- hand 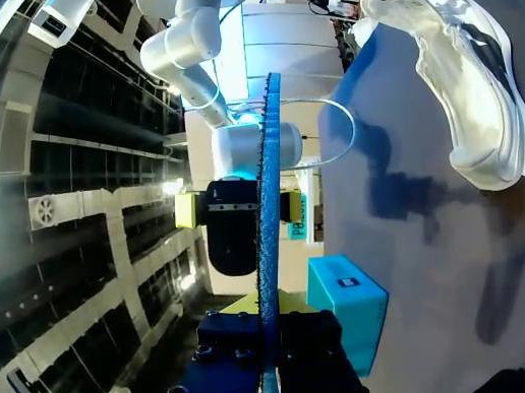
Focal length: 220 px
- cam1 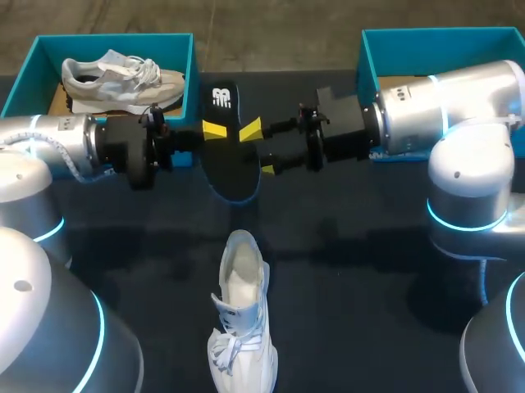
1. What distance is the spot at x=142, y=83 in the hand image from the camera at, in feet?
16 ft
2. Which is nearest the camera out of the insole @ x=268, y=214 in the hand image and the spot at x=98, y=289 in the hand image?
The insole @ x=268, y=214 in the hand image
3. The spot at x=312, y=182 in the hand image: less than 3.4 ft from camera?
No
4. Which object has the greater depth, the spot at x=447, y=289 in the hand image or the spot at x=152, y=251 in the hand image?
The spot at x=152, y=251 in the hand image
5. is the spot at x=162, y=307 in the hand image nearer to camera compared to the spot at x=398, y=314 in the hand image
No
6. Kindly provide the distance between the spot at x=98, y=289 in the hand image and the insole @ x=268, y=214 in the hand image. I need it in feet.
17 ft
